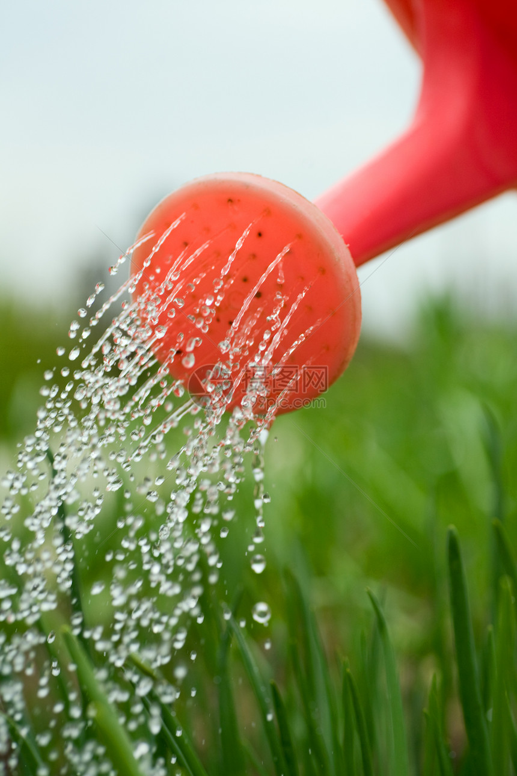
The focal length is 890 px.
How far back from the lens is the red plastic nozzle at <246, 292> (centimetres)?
~32.2 cm.
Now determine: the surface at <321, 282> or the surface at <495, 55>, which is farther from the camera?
The surface at <495, 55>.
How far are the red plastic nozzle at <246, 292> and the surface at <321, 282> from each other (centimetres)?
~2.9 cm.
